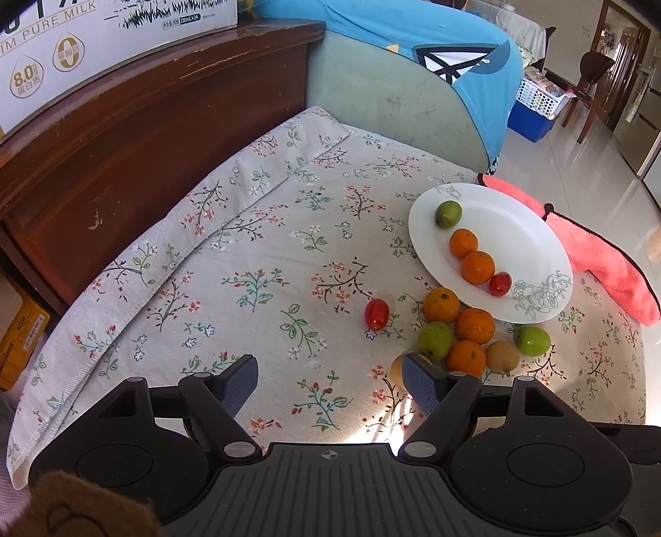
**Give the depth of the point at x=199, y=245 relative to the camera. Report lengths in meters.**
0.291

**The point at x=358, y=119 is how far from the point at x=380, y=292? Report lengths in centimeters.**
32.9

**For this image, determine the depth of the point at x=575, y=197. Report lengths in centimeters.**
108.7

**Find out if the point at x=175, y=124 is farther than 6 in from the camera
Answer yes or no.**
Yes

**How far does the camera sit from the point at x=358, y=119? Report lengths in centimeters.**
44.9

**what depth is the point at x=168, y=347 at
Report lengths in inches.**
8.8

